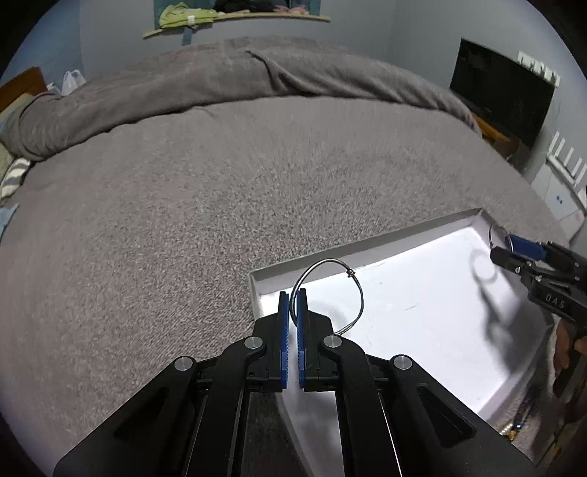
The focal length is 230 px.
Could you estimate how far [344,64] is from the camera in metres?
0.472

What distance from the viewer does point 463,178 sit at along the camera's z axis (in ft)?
1.027

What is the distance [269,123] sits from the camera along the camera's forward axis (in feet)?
1.254

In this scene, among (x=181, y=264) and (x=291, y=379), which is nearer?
(x=291, y=379)

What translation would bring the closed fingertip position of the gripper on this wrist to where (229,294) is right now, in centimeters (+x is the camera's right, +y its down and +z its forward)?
(-5.5, 1.0, 5.5)

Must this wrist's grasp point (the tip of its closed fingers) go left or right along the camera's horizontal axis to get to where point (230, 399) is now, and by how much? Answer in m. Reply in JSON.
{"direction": "left", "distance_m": 0.016}

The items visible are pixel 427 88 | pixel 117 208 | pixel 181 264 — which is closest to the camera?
pixel 181 264

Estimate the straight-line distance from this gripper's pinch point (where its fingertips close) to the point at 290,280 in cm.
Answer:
4.8

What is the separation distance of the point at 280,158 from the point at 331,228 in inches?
5.63

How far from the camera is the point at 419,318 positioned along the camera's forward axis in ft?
0.558

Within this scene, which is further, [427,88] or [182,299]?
[427,88]

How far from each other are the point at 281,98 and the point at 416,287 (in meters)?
0.503

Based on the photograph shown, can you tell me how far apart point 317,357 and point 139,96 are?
684mm

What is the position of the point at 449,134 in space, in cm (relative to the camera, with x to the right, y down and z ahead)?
(40.6, -28.1, 43.7)

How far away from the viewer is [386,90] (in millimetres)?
501

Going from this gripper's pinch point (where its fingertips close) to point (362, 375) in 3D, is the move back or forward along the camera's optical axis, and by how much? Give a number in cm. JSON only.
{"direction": "back", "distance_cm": 7.4}

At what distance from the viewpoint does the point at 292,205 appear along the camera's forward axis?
0.251m

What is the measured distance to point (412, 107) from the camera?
526 millimetres

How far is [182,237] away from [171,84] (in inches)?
19.20

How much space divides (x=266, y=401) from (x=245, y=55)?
715 mm

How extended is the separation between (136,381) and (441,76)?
7.312 ft

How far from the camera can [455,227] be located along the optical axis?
0.222m

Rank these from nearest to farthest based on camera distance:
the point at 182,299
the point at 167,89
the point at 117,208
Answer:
the point at 182,299, the point at 117,208, the point at 167,89

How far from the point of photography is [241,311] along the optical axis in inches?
6.97

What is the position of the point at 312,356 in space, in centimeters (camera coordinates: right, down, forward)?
(0.6, 3.9, 7.0)

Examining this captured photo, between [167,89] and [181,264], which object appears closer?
[181,264]

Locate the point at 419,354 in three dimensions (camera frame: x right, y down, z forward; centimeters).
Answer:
(10.5, 9.3, 15.0)
